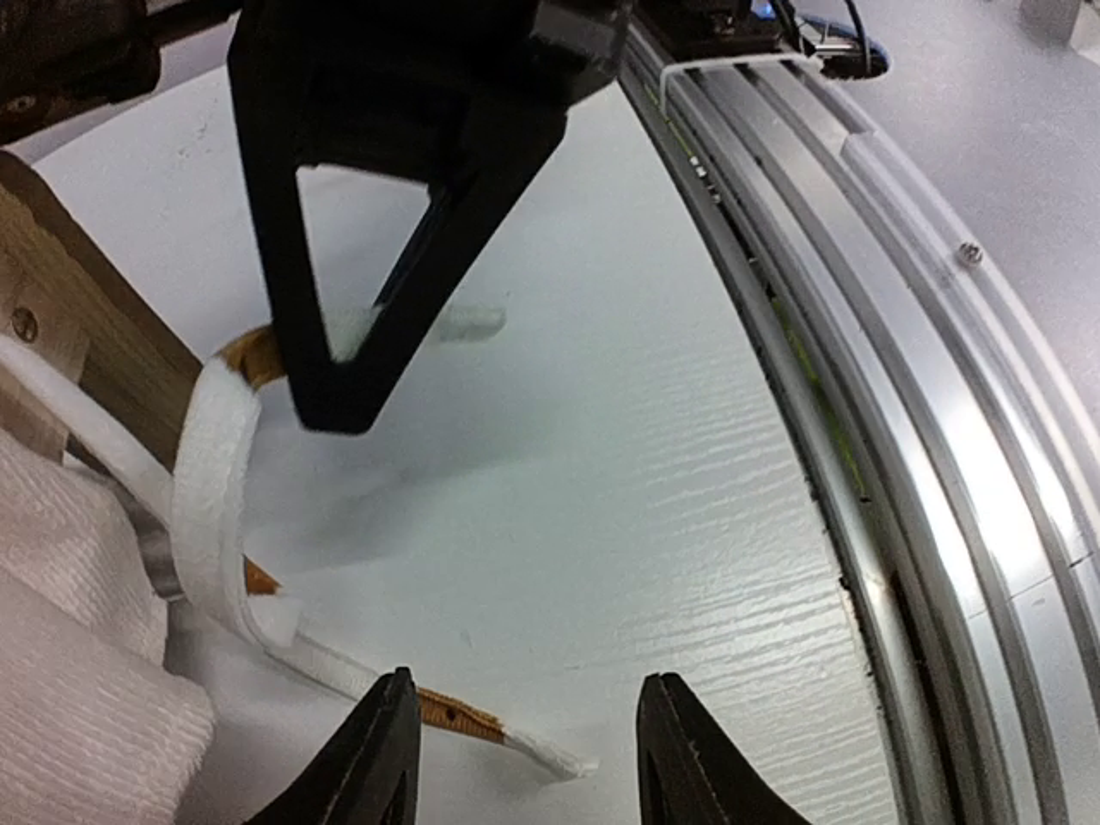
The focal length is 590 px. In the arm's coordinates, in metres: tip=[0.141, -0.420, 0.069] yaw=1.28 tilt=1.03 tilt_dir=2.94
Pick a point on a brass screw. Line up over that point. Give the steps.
Brass screw: at (24, 325)
Spot straight below the gripper: (567, 720)
Offset right in the image ≈ -0.133 m
Offset up in the image ≈ 0.074 m
Image right, in the arm's axes = (cos(yaw), sin(yaw)) = (cos(1.28), sin(1.28)) = (0.287, 0.958)
Image up, in the arm's axes = (-sin(yaw), cos(yaw)) = (-0.958, 0.287)
Move = offset right · image right + offset up · image up = -0.133 · (0.287, 0.958) + 0.074 · (-0.958, 0.287) = (-0.109, -0.106) m
Goal = tip + move = (0.141, -0.420) + (-0.109, -0.106) = (0.032, -0.526) m
Distance to move = √((-0.109)² + (-0.106)²) = 0.152 m
Lined up already (within 0.02 m)? 0.152 ≥ 0.02, so no
